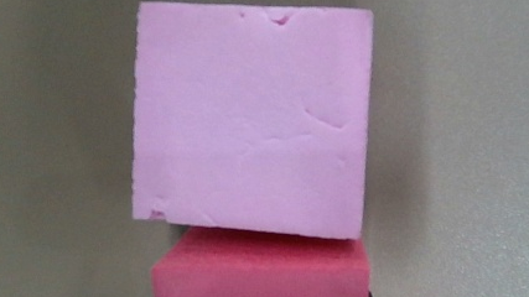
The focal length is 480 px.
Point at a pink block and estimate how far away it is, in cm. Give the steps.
Pixel: (252, 103)
Edge pixels: (135, 114), (365, 124)
Apparent size = sqrt((365 - 135)**2 + (124 - 114)**2) = 230 px
True size ~ 6.2 cm
Depth = focal length * true size / apparent size = 480 * 6.2 / 230 = 12.9 cm
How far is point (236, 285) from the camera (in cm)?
12.3
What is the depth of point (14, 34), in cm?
20.5
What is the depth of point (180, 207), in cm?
13.0
